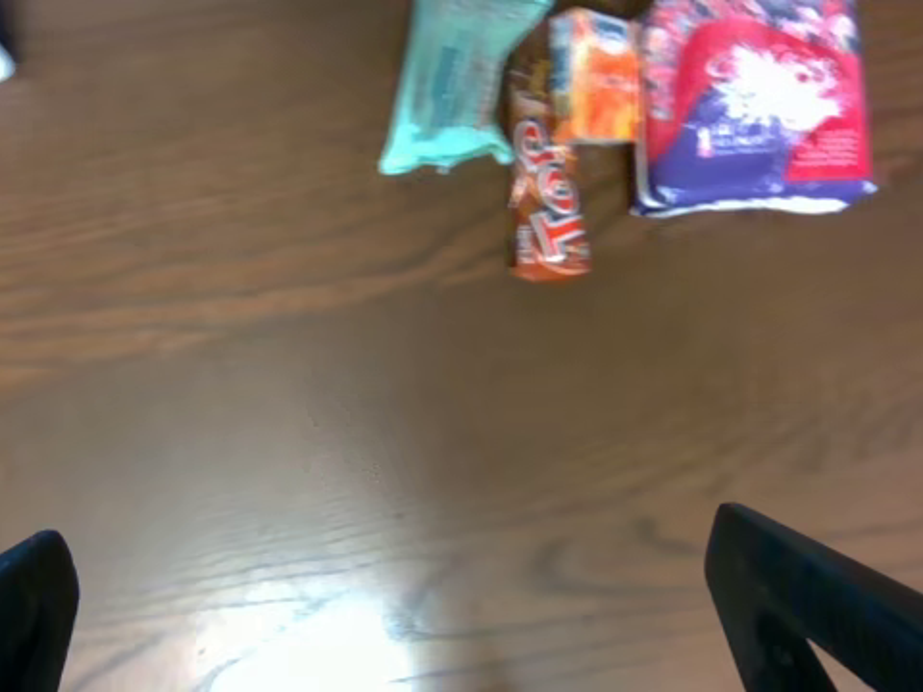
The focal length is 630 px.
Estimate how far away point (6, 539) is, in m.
0.395
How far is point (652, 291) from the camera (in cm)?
41.8
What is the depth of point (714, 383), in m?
0.419
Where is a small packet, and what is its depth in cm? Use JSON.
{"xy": [754, 143], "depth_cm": 36.1}
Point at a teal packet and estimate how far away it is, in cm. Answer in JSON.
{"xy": [468, 31], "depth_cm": 37.7}
